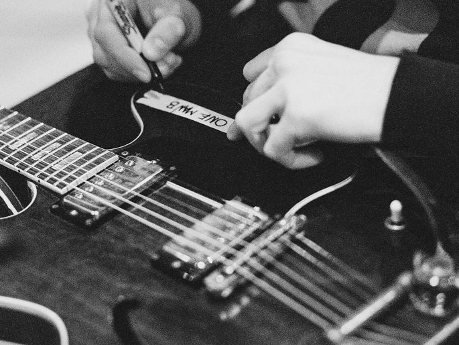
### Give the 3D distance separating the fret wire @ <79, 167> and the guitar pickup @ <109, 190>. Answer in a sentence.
The distance separating the fret wire @ <79, 167> and the guitar pickup @ <109, 190> is roughly 4.1 cm.

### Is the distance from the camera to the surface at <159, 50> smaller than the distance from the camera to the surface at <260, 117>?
No

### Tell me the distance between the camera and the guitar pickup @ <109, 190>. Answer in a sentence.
In this image, the depth of the guitar pickup @ <109, 190> is roughly 76.3 cm.

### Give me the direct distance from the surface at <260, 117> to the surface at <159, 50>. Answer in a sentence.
A string stretched from the surface at <260, 117> to the surface at <159, 50> would measure 20.7 cm.

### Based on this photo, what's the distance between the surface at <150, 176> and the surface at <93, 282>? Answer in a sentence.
From the surface at <150, 176> to the surface at <93, 282> it is 10.8 cm.

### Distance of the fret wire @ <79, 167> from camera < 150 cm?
Yes

